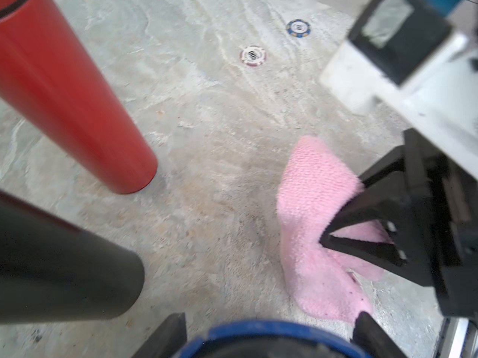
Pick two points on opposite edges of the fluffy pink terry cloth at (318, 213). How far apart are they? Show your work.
Real size ≈ 15.2 cm
Opposite edges: (301, 137), (344, 320)
Apparent size = √((344 − 301)² + (320 − 137)²) = 188 px
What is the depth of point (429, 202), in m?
0.12
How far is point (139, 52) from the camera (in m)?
0.38
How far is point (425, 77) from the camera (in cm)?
9.6
